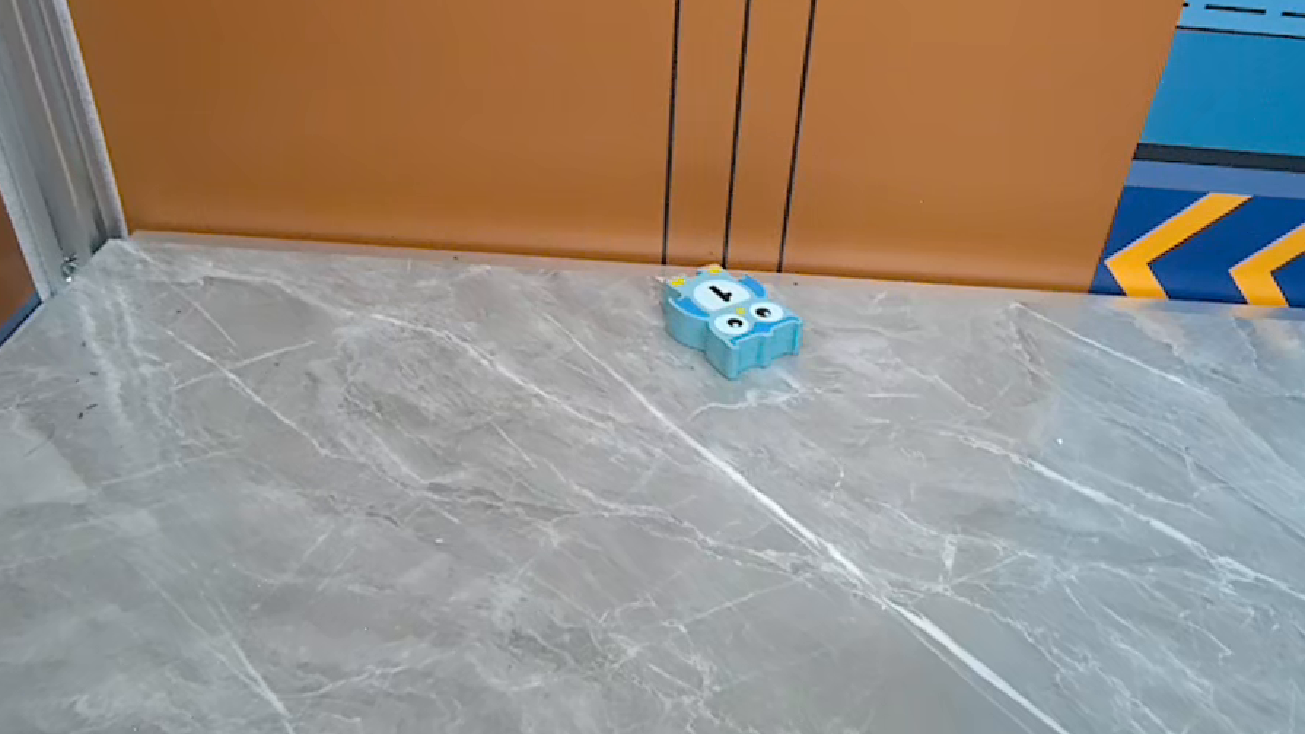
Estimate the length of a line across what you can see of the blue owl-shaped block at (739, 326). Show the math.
True size ≈ 7.2 cm
Opposite edges: (671, 276), (780, 357)
Size in the image = √((780 − 671)² + (357 − 276)²) = 136 px
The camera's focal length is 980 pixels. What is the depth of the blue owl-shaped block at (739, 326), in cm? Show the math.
Distance from the camera = focal length × true size ÷ size in the image = 980 × 7.2 ÷ 136 = 51.9 cm
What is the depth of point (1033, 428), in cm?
47.7
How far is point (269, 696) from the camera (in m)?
0.319
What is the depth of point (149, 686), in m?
0.318
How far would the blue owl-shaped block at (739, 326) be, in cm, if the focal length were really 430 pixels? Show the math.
Distance from the camera = focal length × true size ÷ size in the image = 430 × 7.2 ÷ 136 = 22.8 cm
